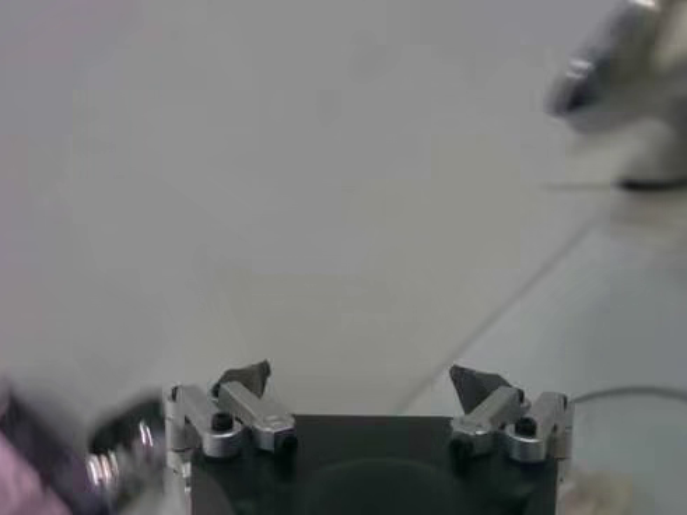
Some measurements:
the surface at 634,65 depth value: 39.4 cm.
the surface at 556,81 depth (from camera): 61.3 cm.
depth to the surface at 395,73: 60.8 cm.
